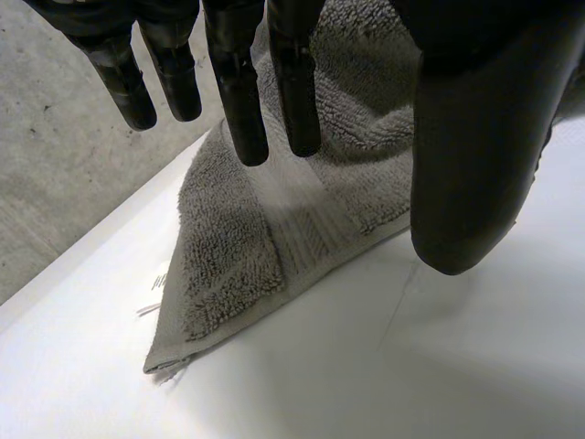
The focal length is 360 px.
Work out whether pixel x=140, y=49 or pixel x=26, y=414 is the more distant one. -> Pixel x=140, y=49 is further.
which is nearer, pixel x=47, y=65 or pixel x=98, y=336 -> Pixel x=98, y=336, by the look of it.
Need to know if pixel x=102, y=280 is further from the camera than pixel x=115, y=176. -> No.
